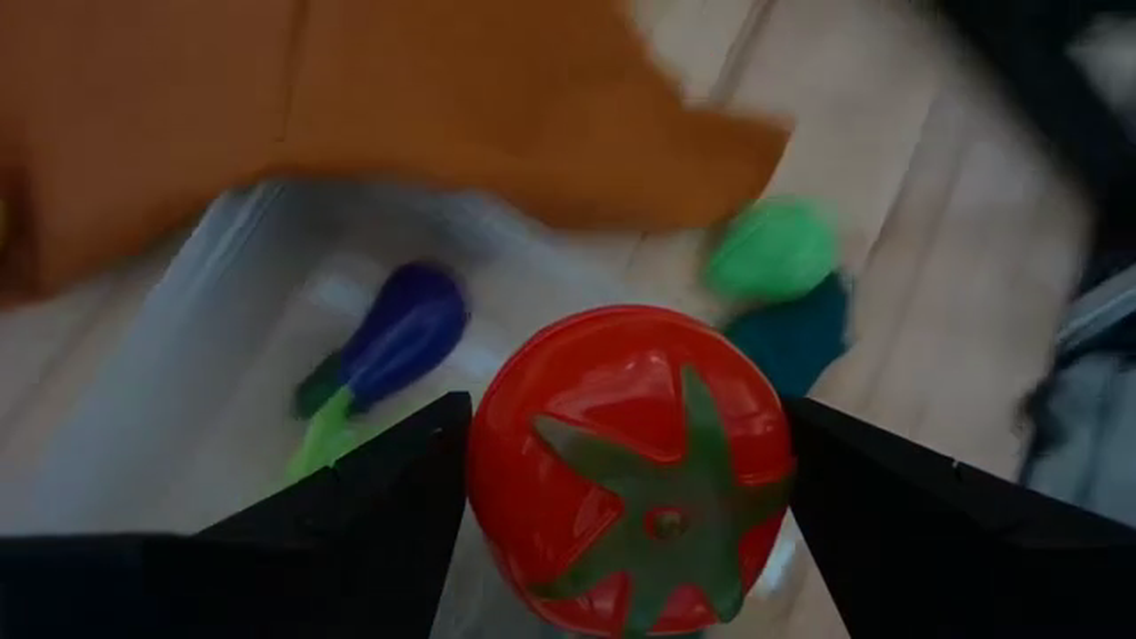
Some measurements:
The light green fruit at (771, 263) or the red toy tomato, farther from camera?
the light green fruit
Not the length, the width: how wide is the light green fruit at (771, 263)?
57 millimeters
